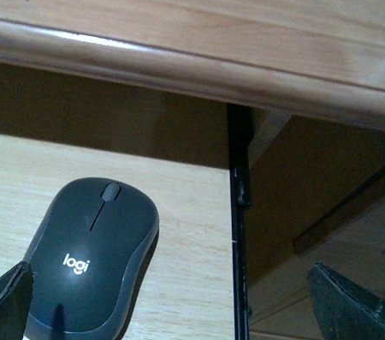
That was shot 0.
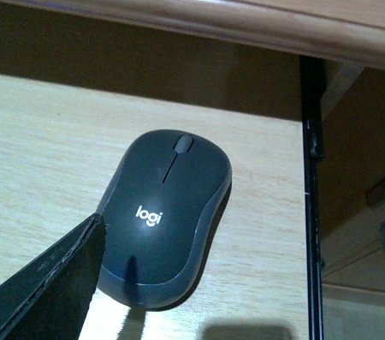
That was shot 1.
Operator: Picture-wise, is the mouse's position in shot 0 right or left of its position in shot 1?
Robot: Left
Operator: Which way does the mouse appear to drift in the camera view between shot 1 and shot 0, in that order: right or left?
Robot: Left
